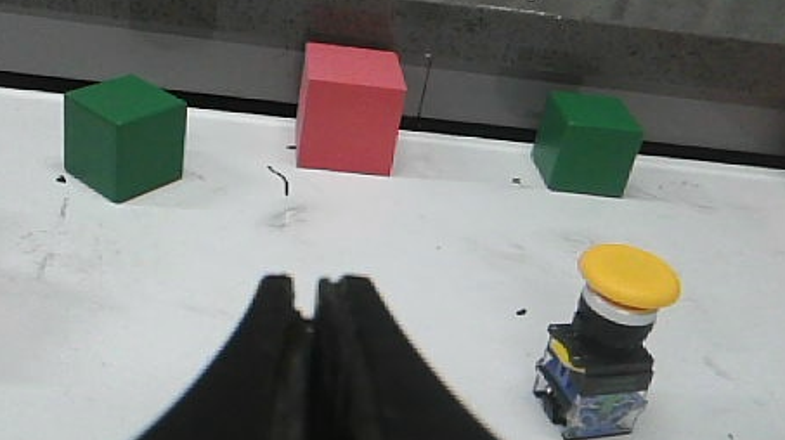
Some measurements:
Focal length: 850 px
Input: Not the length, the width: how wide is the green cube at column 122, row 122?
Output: 6.5 cm.
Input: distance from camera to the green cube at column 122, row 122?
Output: 44.1 cm.
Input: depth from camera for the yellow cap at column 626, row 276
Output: 32.8 cm.
